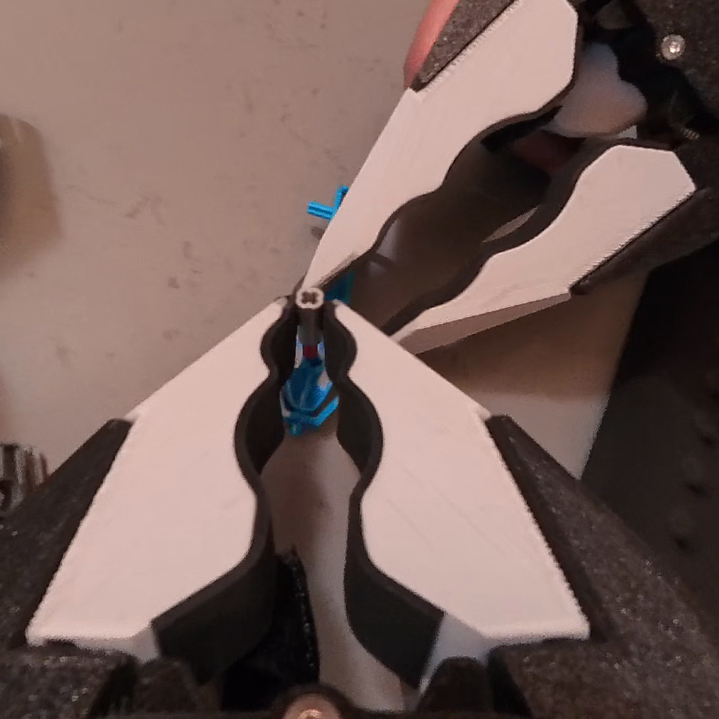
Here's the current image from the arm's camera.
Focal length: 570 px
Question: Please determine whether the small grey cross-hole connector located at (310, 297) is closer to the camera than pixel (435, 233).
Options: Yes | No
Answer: Yes

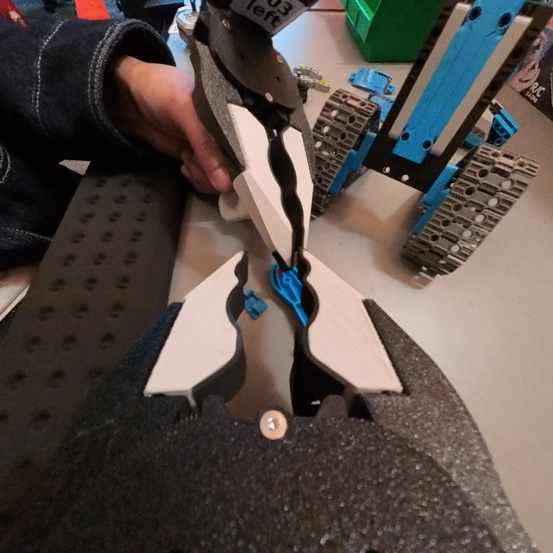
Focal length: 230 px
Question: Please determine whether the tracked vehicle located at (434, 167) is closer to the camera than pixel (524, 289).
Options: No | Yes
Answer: Yes

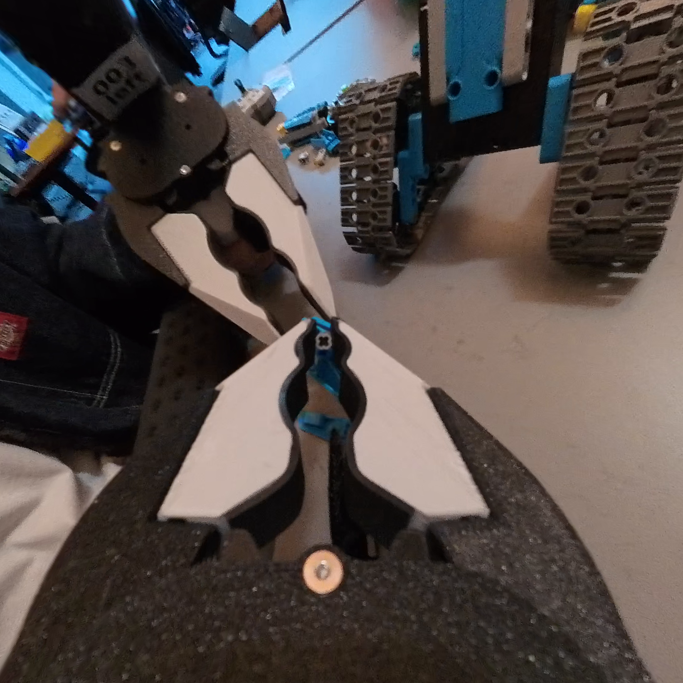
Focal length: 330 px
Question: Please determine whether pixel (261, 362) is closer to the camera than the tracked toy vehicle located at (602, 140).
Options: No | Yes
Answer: Yes

